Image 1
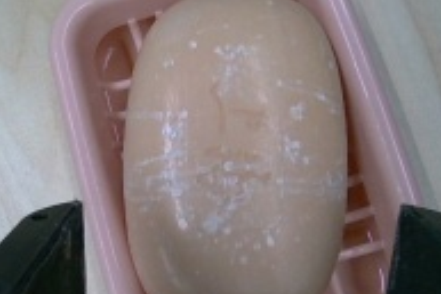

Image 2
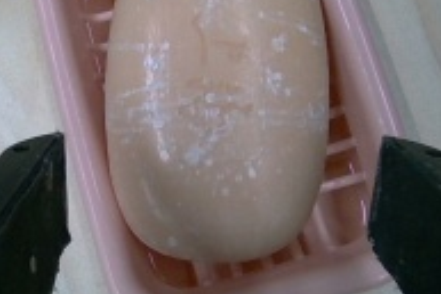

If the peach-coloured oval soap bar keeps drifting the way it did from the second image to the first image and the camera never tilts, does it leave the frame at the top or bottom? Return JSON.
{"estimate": "bottom"}
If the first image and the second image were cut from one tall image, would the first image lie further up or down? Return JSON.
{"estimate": "up"}
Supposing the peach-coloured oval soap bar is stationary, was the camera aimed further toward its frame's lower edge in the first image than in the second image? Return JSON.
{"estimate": "no"}
